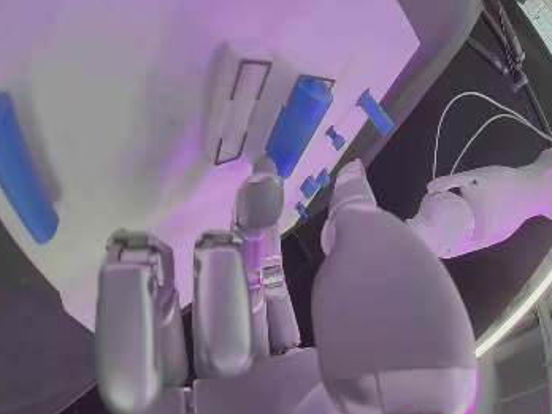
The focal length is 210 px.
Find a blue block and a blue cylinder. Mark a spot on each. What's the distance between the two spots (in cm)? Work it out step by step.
Blue block: pixel (310, 100), depth ≈ 11.3 cm
Blue cylinder: pixel (367, 103), depth ≈ 20.8 cm
Offset across the image ≈ 8.0 cm
Depth offset = 20.8 - 11.3 = 9.5 cm
Distance = √(offset across the image² + depth offset²) = √(8.0² + 9.5²) = 12.4 cm
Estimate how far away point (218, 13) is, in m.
0.066
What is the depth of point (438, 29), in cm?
23.9
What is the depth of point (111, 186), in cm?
8.0
